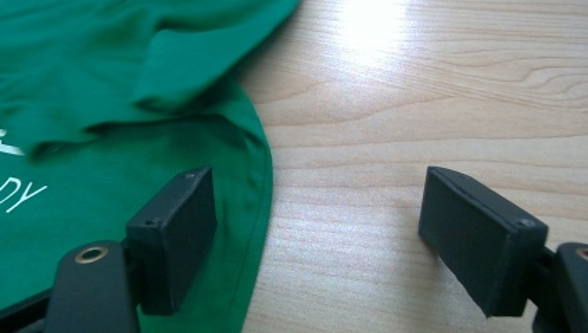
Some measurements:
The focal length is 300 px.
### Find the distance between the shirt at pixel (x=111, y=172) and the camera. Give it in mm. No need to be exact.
The camera sees the shirt at pixel (x=111, y=172) at a depth of 98 millimeters.

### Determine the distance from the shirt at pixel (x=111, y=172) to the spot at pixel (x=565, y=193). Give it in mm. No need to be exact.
In the real scene, the shirt at pixel (x=111, y=172) and the spot at pixel (x=565, y=193) are separated by 160 millimeters, point to point.

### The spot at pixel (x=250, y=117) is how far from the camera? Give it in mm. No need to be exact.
The distance from the camera to the spot at pixel (x=250, y=117) is 110 millimeters.

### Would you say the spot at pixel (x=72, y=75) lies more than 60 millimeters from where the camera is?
Yes

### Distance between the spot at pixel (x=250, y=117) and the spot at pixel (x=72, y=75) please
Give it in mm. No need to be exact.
The distance from the spot at pixel (x=250, y=117) to the spot at pixel (x=72, y=75) is 83 millimeters.

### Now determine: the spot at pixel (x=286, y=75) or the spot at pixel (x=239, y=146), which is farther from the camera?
Of the two, the spot at pixel (x=286, y=75) and the spot at pixel (x=239, y=146), the farther is the spot at pixel (x=286, y=75).

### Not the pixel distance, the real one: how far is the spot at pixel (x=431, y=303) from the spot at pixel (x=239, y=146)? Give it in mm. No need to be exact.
The spot at pixel (x=431, y=303) and the spot at pixel (x=239, y=146) sit about 79 millimeters from each other.

